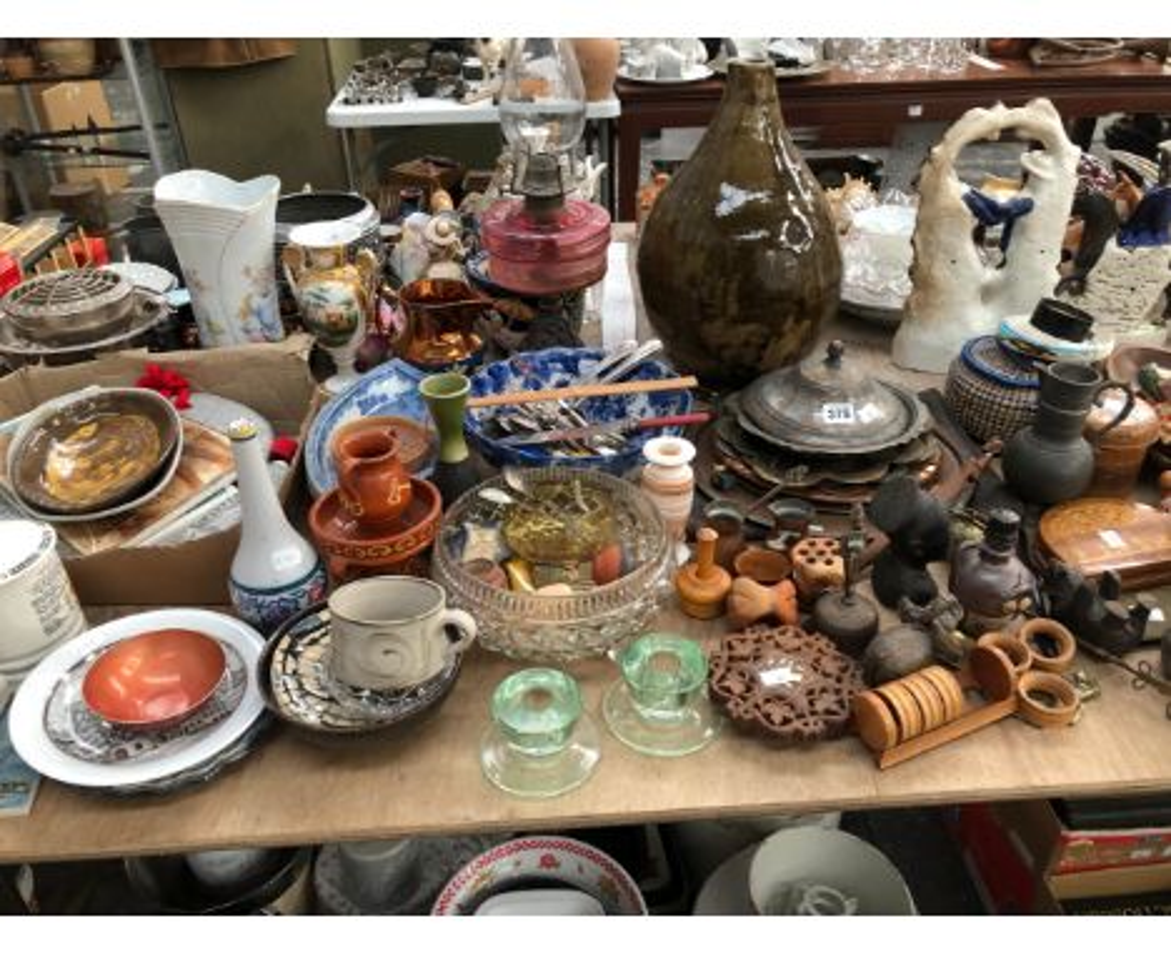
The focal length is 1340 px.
Can I get the width of the green glazed bottle vase located at 741,244?
A. 0.23 metres B. 0.13 metres
A. 0.23 metres
For my lab report, what is the width of the figurine located at 959,259?
A. 0.19 metres B. 0.13 metres
A. 0.19 metres
what depth is the figurine located at 959,259 at
A. 0.88 metres B. 1.65 metres C. 3.12 metres D. 5.90 metres
B. 1.65 metres
Decide: the painted ceramic bowl located at 589,409 or the green glazed bottle vase located at 741,244, larger in actual size.
A. the painted ceramic bowl B. the green glazed bottle vase
B. the green glazed bottle vase
How far off is the green glazed bottle vase located at 741,244 from whoever took this picture?
A. 1.51 metres B. 5.42 metres C. 0.80 metres D. 2.86 metres
A. 1.51 metres
